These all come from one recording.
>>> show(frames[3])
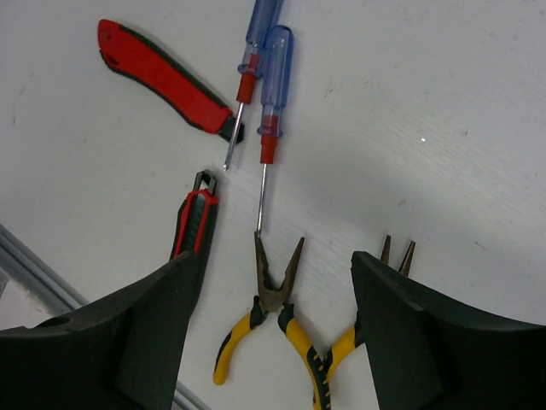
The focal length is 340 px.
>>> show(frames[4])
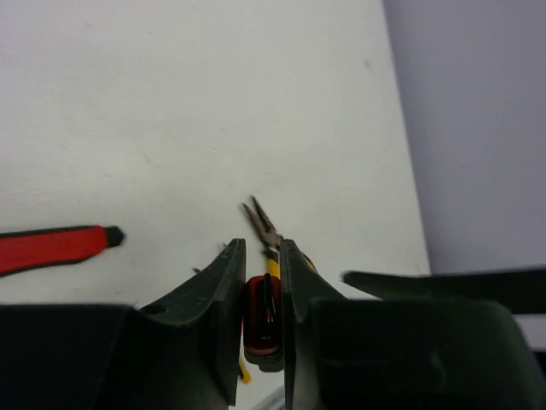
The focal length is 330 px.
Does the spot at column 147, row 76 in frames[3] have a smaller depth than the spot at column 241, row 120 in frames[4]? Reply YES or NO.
YES
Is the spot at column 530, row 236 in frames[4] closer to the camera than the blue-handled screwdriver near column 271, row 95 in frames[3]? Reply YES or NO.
NO
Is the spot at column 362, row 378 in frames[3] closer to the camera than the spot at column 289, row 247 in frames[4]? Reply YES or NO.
NO
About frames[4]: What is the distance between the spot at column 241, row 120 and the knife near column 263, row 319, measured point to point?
About 0.345 m
